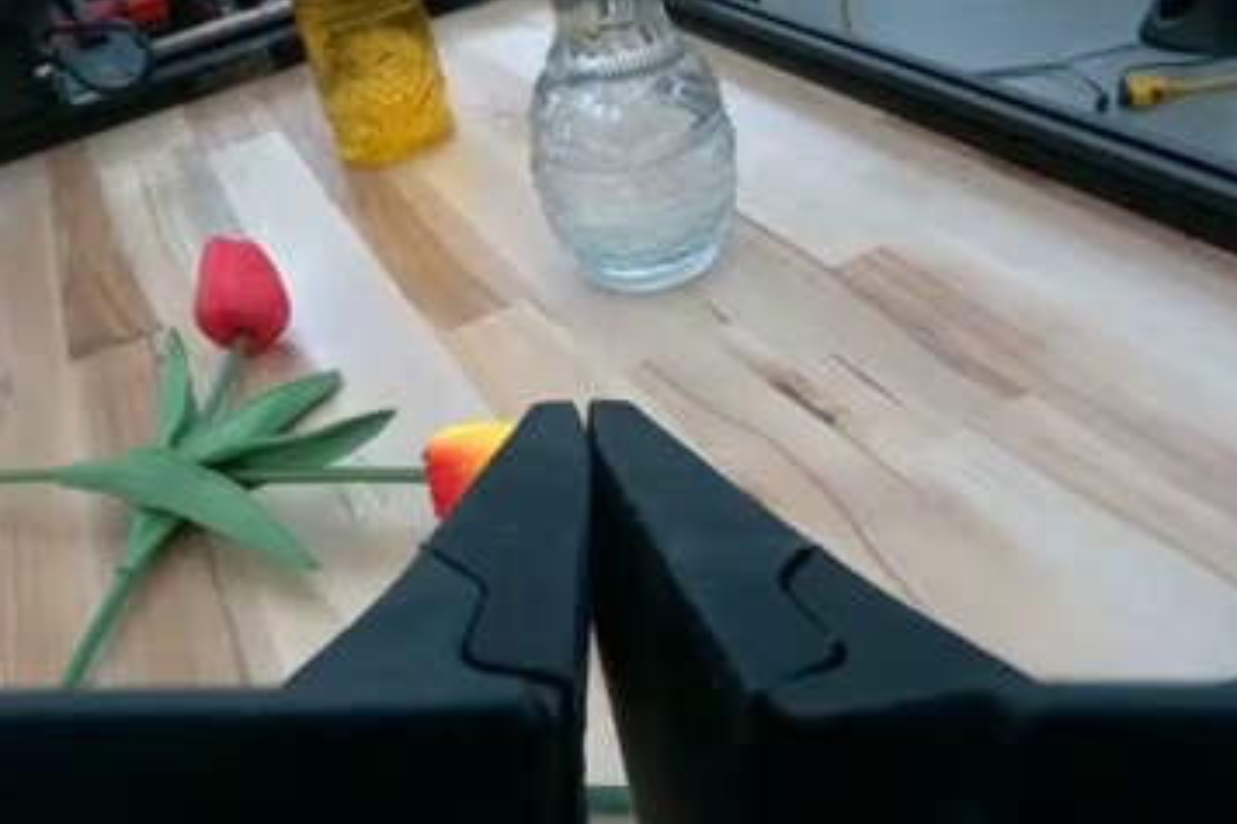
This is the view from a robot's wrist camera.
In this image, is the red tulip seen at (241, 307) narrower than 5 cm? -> Yes.
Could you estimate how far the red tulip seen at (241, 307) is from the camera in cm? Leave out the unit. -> 40.7
